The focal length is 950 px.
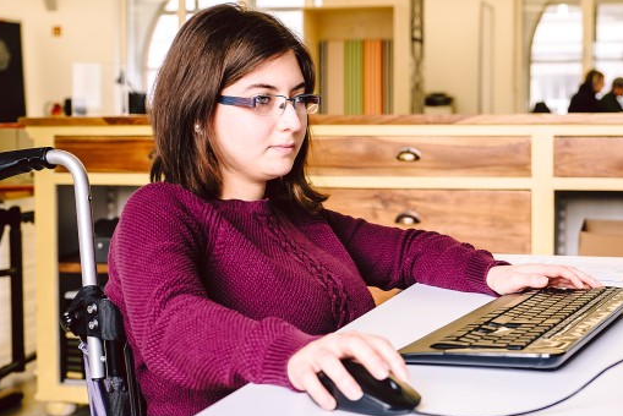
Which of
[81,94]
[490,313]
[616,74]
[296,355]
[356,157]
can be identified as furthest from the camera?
[616,74]

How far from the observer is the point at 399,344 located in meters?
1.09

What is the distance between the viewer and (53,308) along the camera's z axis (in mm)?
3236

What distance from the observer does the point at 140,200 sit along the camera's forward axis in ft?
4.12

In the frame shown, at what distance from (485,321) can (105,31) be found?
1169 centimetres

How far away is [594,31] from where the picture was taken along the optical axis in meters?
10.7

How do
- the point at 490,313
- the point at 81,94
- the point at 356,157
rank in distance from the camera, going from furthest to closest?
1. the point at 81,94
2. the point at 356,157
3. the point at 490,313

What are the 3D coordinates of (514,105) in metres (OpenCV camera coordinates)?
(2.32, -1.17, 10.71)

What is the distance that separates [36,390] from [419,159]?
1741mm

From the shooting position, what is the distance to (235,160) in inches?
54.5

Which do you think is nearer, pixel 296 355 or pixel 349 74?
pixel 296 355

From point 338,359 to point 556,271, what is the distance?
655 millimetres

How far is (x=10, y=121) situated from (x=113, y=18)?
198 cm

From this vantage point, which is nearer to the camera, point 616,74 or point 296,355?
point 296,355

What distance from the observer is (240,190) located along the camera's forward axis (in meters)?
1.43

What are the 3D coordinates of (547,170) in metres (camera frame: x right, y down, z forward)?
(0.73, -0.11, 2.89)

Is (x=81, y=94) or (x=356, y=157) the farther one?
(x=81, y=94)

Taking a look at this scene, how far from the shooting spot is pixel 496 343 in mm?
987

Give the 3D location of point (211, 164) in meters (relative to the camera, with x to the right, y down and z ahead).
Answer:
(-0.15, -0.06, 1.39)

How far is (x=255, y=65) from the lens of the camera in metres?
1.34

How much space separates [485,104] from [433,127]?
312 inches

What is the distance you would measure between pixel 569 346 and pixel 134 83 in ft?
38.6

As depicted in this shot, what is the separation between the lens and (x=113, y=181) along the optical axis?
3.17 meters
